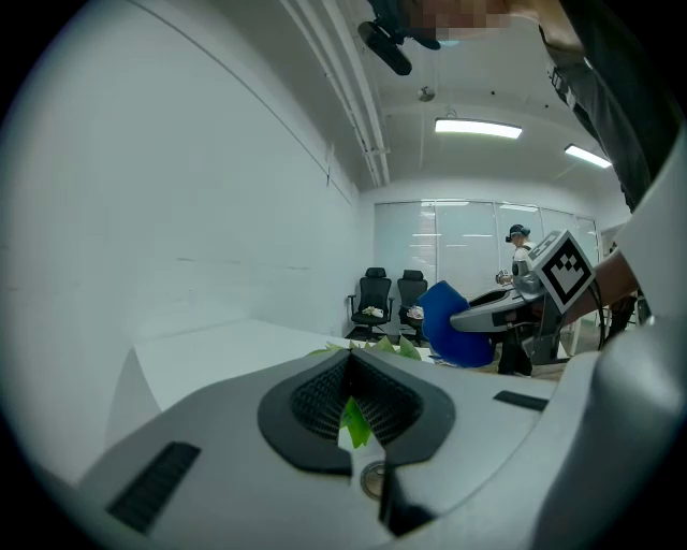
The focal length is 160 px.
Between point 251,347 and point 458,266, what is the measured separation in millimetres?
2699

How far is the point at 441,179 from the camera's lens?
222.6 centimetres

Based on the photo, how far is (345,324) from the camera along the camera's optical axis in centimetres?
220.9

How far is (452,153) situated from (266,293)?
134.60 inches

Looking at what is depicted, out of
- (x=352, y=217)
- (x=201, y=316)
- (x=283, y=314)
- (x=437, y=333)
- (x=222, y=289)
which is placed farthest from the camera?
(x=352, y=217)

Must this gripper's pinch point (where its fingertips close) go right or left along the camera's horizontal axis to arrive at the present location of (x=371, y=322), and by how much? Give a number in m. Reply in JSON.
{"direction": "right", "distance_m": 0.309}

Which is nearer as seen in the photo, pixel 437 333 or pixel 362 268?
pixel 437 333

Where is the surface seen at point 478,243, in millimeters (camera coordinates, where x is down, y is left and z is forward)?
(-497, -2032, 2095)

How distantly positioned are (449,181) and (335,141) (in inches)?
74.64

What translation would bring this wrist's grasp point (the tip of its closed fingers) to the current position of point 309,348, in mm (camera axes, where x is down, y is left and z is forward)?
(222, 147, 462)

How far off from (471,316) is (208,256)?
86.2 centimetres

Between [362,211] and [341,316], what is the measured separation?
173.6cm

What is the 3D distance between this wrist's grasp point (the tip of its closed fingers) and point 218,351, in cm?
58.0

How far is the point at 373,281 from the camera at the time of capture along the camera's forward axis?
2.446m

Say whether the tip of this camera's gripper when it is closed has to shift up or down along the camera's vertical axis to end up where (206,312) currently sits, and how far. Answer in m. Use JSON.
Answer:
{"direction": "down", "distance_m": 0.106}

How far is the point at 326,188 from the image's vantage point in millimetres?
1545

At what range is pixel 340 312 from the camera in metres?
2.040

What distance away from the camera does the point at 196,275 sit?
52.9 cm

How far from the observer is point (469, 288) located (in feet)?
7.074

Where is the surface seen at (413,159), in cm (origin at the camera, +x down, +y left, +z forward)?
(-199.5, -115.2, 233.8)

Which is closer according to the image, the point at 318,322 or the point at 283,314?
the point at 283,314

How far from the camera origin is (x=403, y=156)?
2.386m

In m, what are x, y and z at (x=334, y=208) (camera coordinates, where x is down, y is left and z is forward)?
(-0.740, 0.137, 1.731)

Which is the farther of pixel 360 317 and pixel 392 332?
pixel 392 332

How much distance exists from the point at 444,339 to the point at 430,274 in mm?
2453

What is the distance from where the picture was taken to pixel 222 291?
2.132 feet

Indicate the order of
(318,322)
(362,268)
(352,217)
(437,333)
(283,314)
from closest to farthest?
(437,333) < (283,314) < (318,322) < (352,217) < (362,268)
